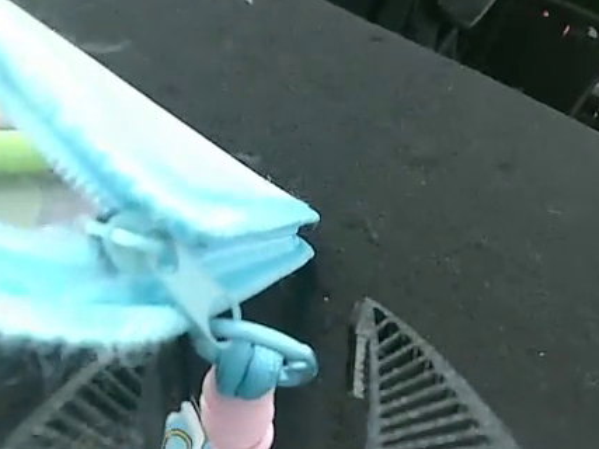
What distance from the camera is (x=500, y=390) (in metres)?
0.249

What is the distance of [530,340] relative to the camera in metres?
0.272

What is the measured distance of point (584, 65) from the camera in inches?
46.32

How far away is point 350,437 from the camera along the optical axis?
0.710ft

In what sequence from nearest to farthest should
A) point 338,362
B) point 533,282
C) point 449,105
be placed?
point 338,362, point 533,282, point 449,105

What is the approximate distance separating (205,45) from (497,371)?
0.237m

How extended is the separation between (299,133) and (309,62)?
73mm

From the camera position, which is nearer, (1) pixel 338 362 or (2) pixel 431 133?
(1) pixel 338 362

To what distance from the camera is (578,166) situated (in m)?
0.377

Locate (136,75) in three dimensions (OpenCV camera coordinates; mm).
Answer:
(-86, -79, 332)

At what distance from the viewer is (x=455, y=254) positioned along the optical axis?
297 millimetres

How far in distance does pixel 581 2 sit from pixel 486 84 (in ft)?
2.738

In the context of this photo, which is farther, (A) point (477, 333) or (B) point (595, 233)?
(B) point (595, 233)

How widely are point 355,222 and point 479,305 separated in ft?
0.210

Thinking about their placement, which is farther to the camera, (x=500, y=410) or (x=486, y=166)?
(x=486, y=166)

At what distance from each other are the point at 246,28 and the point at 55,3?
0.112 meters

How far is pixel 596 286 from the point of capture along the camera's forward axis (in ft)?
1.008

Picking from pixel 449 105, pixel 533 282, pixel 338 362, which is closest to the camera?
pixel 338 362

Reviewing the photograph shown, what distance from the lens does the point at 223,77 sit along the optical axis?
350 mm

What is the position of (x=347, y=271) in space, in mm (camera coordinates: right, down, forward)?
(20, 20, 272)

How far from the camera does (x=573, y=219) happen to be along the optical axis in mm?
340

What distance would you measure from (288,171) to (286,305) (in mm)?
82

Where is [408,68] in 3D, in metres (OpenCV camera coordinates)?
(0.068, -0.097, 0.410)
